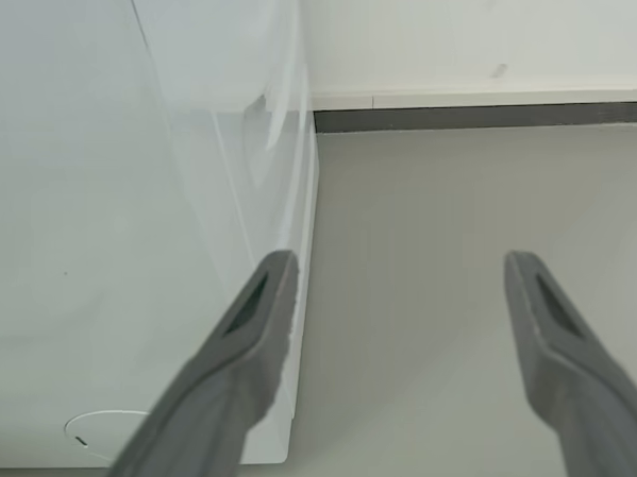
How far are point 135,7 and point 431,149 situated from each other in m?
0.716

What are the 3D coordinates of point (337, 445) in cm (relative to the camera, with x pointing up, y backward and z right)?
(-20.6, -52.2, 1.9)

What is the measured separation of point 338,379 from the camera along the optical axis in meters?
0.578

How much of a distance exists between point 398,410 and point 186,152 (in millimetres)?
388

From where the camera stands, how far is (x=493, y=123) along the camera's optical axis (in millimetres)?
883

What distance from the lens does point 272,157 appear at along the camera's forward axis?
0.474m

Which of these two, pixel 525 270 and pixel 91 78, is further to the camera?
pixel 91 78

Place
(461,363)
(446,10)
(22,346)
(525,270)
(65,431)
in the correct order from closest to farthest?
(525,270) < (22,346) < (65,431) < (461,363) < (446,10)

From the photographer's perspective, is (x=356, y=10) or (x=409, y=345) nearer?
(x=409, y=345)

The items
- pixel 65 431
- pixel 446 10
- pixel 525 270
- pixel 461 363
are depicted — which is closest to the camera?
pixel 525 270

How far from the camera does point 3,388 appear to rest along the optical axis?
0.404 m

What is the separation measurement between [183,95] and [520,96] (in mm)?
718

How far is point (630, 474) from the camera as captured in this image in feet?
0.201

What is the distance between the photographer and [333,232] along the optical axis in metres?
0.753

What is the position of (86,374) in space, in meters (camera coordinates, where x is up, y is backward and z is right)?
(-0.094, -0.386, -0.159)

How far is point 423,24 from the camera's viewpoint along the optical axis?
0.791m

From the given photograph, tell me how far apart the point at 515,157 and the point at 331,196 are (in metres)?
0.309

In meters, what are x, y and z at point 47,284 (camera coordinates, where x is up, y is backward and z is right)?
(-0.026, -0.317, -0.152)

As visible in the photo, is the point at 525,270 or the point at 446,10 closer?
the point at 525,270

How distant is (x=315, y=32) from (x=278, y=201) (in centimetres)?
44.1

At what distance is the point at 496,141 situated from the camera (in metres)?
0.866

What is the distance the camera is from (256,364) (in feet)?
0.284
